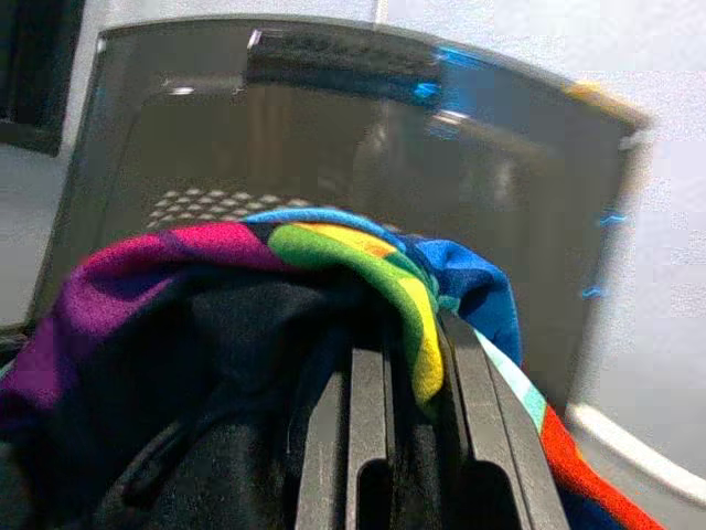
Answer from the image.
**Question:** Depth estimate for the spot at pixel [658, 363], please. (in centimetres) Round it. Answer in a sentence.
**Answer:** The distance from the camera to the spot at pixel [658, 363] is 44 cm.

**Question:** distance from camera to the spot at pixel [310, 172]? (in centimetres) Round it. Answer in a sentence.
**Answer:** The spot at pixel [310, 172] sits 35 cm from the camera.

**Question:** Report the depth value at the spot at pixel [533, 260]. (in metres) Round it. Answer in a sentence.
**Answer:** Along the camera's viewing axis, the spot at pixel [533, 260] is 0.32 m out.

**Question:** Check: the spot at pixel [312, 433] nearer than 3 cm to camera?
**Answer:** No

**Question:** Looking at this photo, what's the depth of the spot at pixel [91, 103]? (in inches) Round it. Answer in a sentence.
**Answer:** Along the camera's viewing axis, the spot at pixel [91, 103] is 16 in out.

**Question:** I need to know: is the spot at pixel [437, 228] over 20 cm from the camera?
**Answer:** Yes

